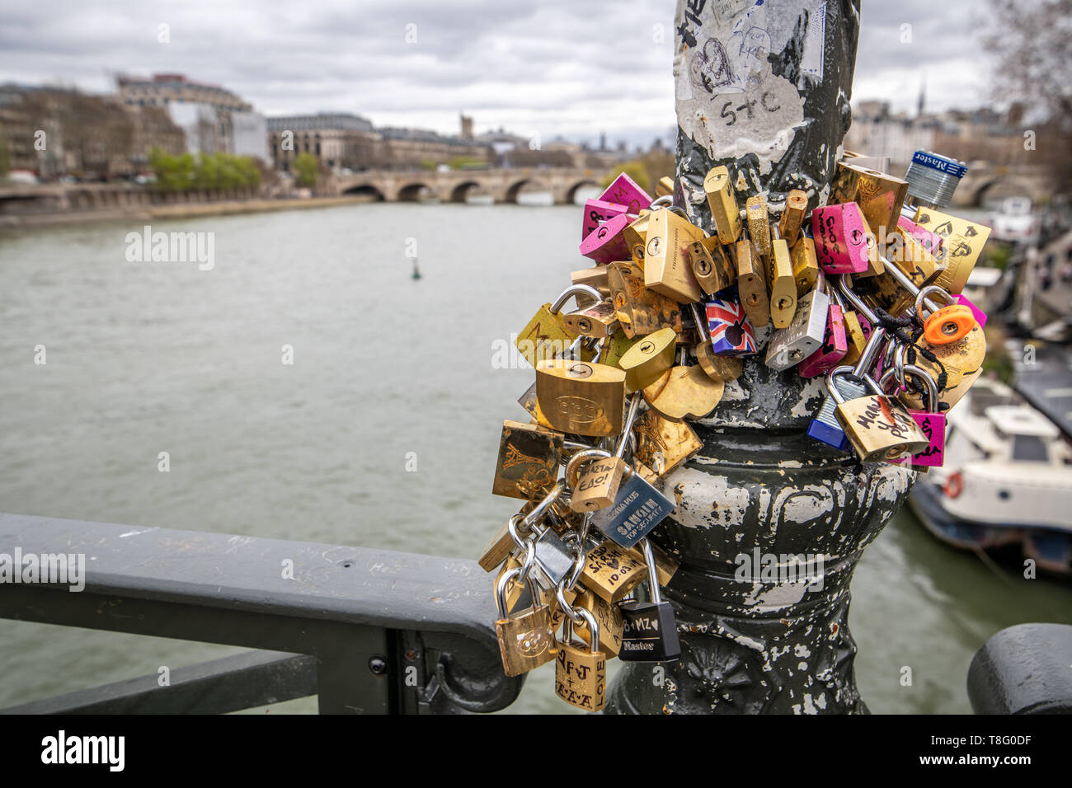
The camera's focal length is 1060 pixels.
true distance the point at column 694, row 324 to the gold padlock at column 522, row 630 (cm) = 23
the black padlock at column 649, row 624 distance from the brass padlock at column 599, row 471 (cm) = 11
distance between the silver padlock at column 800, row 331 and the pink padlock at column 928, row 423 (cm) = 10
